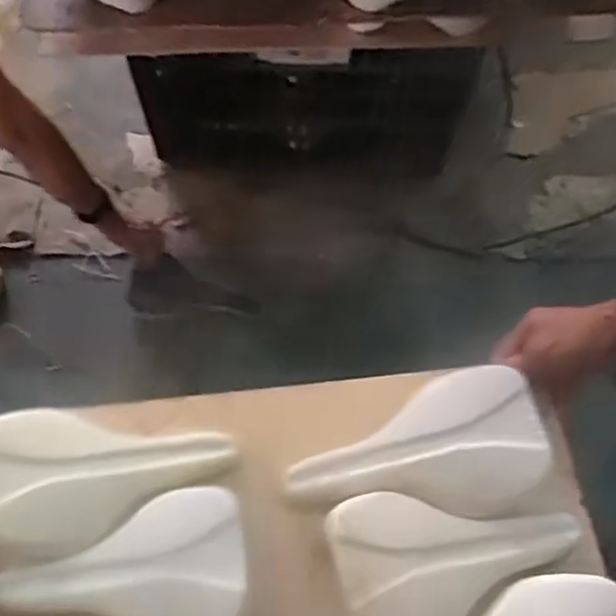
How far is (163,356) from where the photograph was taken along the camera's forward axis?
4.476 feet

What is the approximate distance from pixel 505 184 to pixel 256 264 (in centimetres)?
57.7

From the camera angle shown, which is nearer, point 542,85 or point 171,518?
point 171,518

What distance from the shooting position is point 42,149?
112.7 centimetres

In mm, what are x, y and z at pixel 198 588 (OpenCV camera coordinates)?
(-86, 219, 475)

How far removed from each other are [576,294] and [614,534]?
1.596ft

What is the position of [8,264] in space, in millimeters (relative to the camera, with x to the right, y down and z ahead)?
(-645, -85, 1416)

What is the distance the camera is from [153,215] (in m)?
1.51

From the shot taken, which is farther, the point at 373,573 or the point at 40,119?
the point at 40,119

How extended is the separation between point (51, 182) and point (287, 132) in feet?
1.67

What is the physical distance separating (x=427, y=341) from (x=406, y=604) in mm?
1005

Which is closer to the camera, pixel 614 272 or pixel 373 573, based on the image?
pixel 373 573

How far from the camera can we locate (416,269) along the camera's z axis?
142.4cm

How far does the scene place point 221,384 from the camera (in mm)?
1426

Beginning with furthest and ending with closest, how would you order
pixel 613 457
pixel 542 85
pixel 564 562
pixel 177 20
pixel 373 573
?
pixel 542 85 > pixel 613 457 > pixel 177 20 > pixel 564 562 > pixel 373 573

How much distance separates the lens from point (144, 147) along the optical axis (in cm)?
157.1

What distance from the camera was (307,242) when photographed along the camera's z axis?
154.4 centimetres

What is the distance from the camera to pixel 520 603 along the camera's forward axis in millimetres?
496

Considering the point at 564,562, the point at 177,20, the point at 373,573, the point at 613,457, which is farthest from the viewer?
the point at 613,457

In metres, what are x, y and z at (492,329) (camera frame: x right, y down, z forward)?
(0.381, 0.061, 1.449)

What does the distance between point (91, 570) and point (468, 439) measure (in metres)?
0.33

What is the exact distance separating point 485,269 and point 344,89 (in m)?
0.45

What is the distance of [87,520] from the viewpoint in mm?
510
